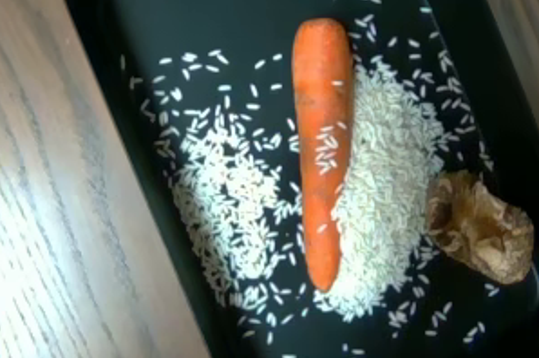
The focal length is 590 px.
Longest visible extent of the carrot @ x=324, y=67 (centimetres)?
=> 13.8 centimetres
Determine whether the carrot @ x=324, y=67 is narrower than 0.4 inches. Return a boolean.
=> false
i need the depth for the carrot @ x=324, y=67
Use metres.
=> 0.290 metres
